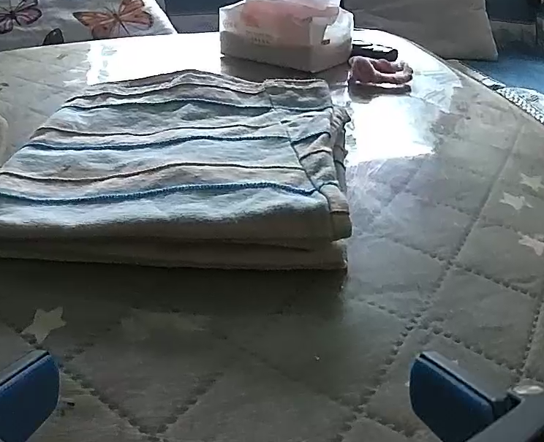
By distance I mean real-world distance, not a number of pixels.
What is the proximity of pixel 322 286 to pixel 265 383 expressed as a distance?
0.065 meters

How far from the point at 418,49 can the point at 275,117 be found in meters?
0.372

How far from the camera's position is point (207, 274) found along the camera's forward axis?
256 mm

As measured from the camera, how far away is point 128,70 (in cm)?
53.6

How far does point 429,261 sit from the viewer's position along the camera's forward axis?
0.892 ft

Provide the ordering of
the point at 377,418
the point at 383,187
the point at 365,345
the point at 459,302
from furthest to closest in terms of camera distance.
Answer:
the point at 383,187 > the point at 459,302 > the point at 365,345 > the point at 377,418

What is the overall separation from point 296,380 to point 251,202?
0.293ft

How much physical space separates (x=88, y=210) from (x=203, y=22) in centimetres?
178.1

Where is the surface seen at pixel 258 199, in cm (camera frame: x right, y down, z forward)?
(-0.6, -1.0, 25.7)

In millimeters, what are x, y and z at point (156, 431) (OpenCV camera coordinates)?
(-40, 75, 179)

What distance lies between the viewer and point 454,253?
0.280 m

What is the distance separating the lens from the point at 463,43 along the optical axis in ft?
6.299

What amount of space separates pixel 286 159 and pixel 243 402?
0.150m

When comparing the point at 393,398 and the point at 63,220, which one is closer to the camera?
the point at 393,398

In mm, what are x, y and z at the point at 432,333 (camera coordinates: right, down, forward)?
(70, 49, 227)

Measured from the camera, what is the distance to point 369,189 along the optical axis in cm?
33.4

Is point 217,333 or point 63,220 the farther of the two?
point 63,220

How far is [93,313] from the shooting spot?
22.8 cm

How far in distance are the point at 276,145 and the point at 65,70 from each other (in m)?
0.337

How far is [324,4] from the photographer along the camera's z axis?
53.9 cm

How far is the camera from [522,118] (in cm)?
46.7

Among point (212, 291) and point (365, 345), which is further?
point (212, 291)

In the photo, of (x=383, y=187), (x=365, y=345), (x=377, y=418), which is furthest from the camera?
(x=383, y=187)
